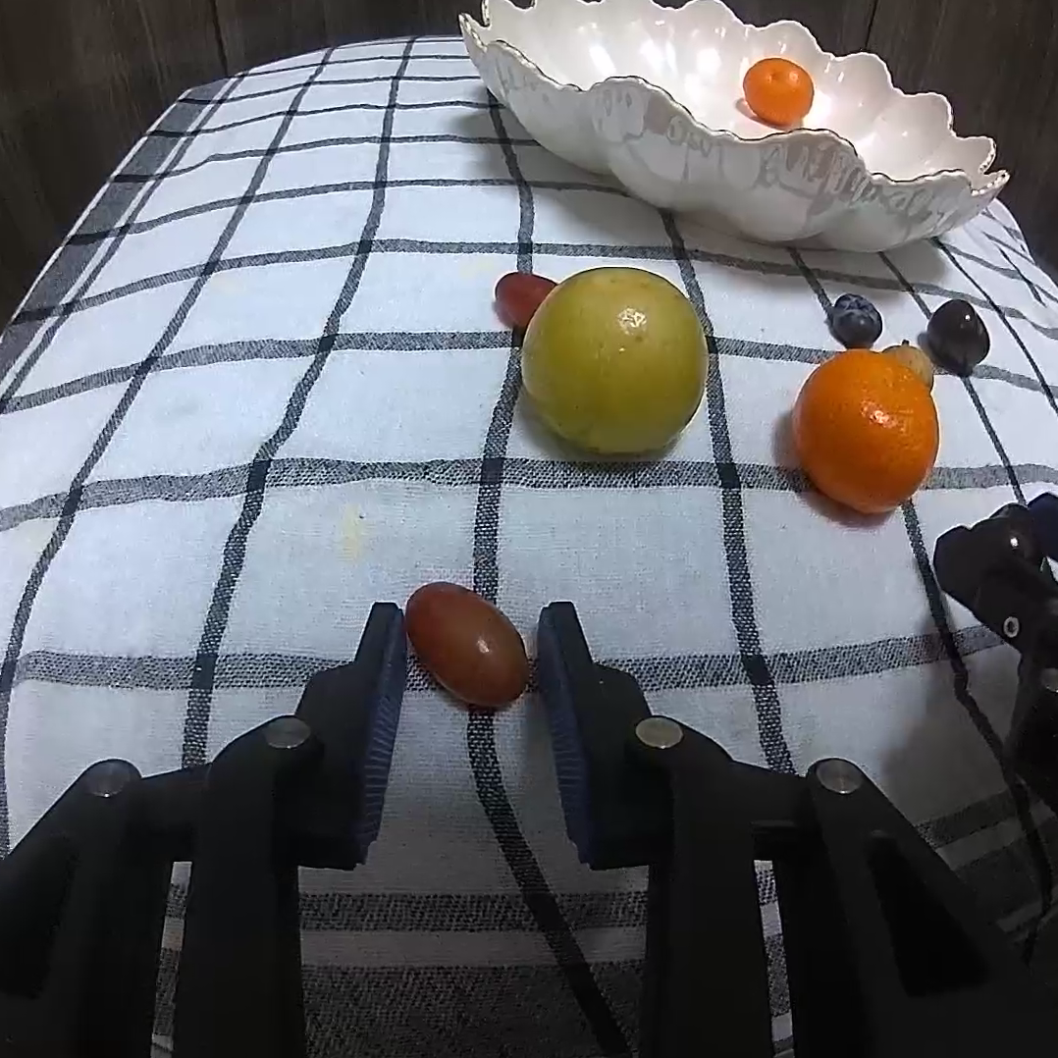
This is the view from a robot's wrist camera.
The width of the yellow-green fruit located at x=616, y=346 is five centimetres.
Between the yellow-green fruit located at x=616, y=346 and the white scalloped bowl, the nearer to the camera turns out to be the yellow-green fruit.
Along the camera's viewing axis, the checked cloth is sixteen centimetres out.
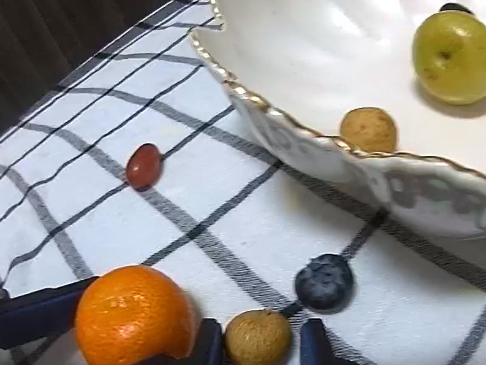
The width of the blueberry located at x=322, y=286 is two centimetres.
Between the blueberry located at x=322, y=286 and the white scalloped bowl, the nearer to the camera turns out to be the blueberry.
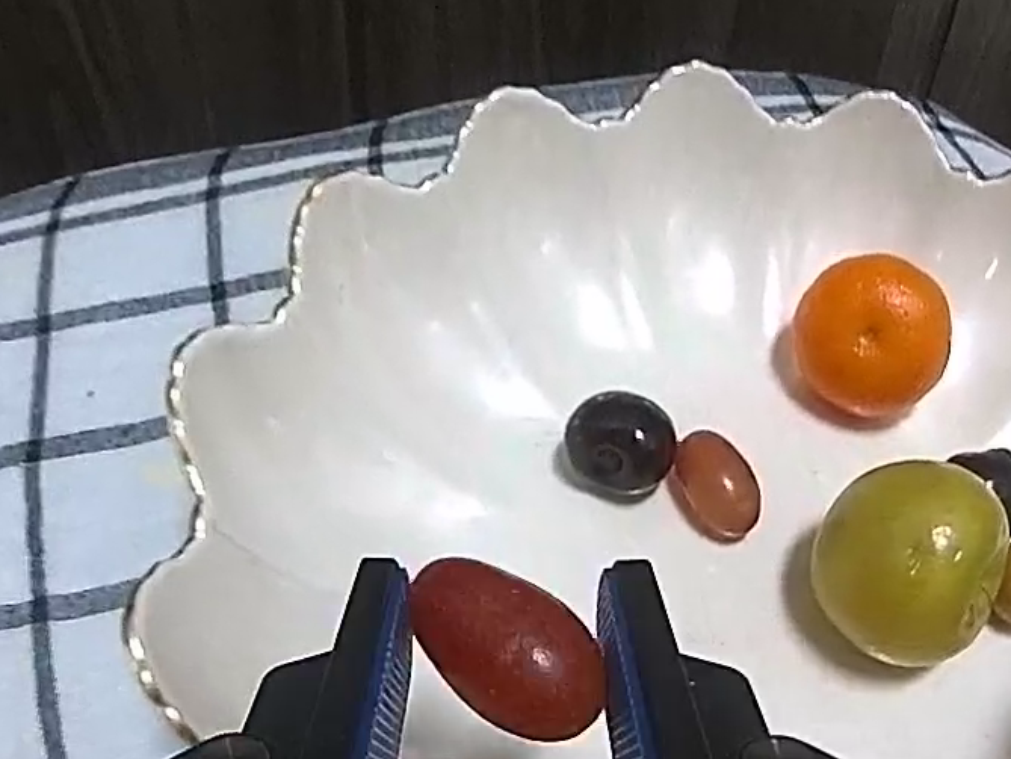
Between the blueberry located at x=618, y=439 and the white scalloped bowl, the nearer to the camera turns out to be the blueberry.
